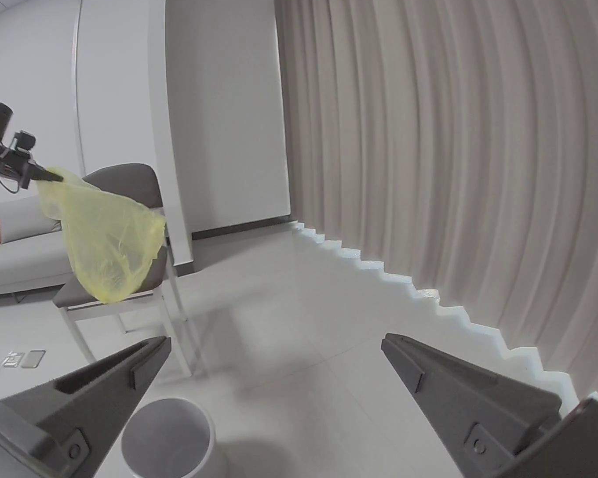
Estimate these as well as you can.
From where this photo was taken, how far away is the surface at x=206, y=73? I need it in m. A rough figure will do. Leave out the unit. 1.72
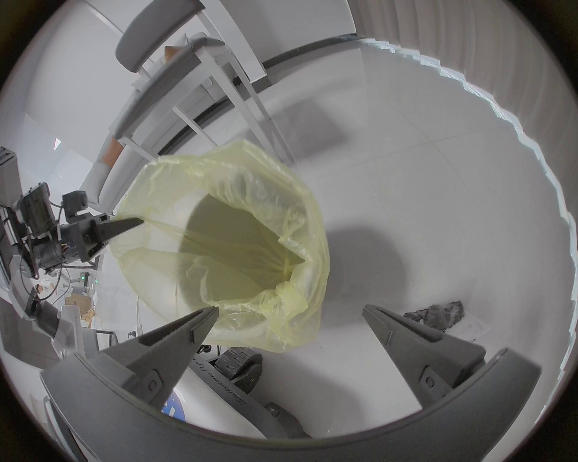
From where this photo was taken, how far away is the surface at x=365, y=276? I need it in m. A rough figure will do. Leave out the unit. 0.32
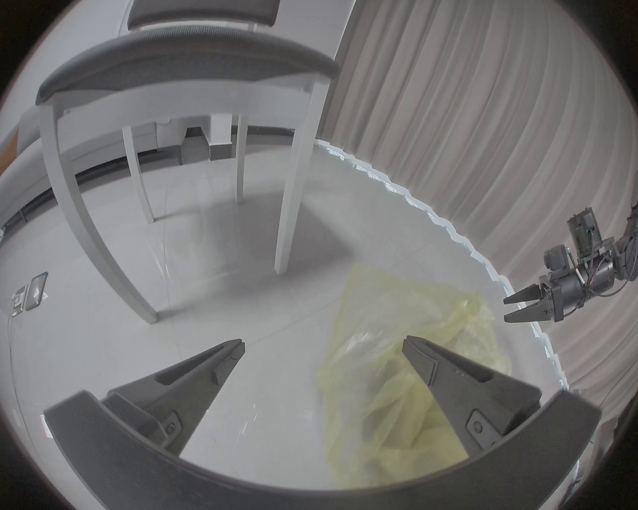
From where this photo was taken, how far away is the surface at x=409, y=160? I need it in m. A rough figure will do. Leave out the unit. 1.13
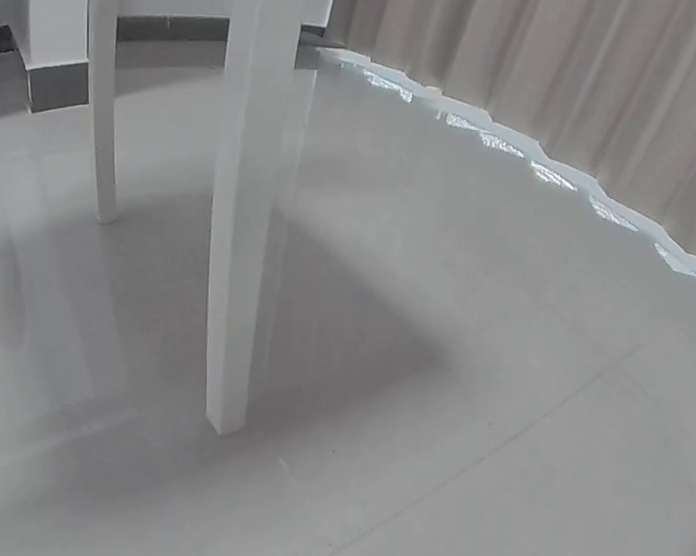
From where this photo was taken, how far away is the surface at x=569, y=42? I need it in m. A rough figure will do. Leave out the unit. 1.24
